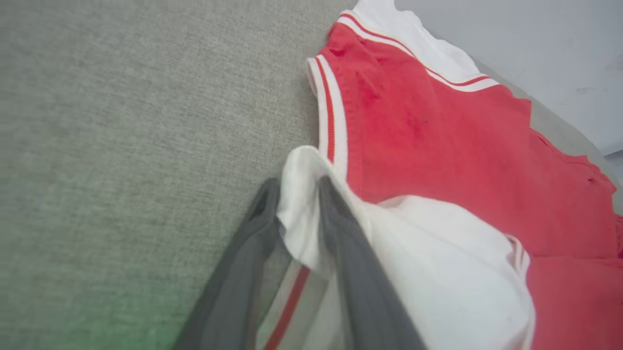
Input: Of the spot at pixel <138, 194> and the spot at pixel <361, 61>, which has the smaller depth?
(A) the spot at pixel <361, 61> (B) the spot at pixel <138, 194>
Output: (B) the spot at pixel <138, 194>
Input: What depth does the camera see the spot at pixel <105, 276> at?
(A) 71 millimetres (B) 50 millimetres
Output: (A) 71 millimetres
Input: From this vantage point, how far off is the spot at pixel <90, 15>?
(A) 376 millimetres (B) 197 millimetres (C) 104 millimetres
Output: (C) 104 millimetres
Input: Depth-wise, how much farther is the spot at pixel <317, 117> than the spot at pixel <72, 130>?
(A) 50 millimetres (B) 108 millimetres
Output: (A) 50 millimetres
Input: Camera-to-spot at pixel <197, 129> range?
(A) 102 millimetres (B) 20 millimetres (C) 59 millimetres (D) 34 millimetres
Output: (A) 102 millimetres
Input: Please compute the straight-line distance between the spot at pixel <197, 129> and the spot at pixel <361, 61>.
(A) 187 millimetres (B) 105 millimetres
Output: (B) 105 millimetres
